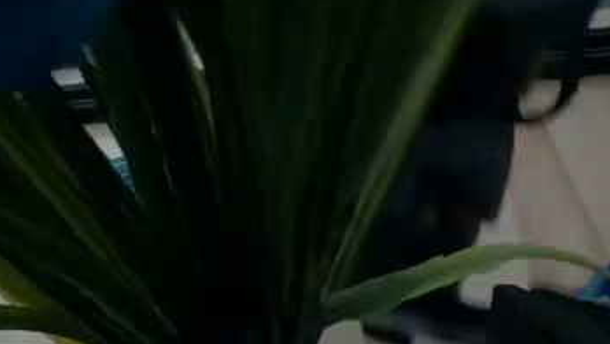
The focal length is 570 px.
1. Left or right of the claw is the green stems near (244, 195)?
left
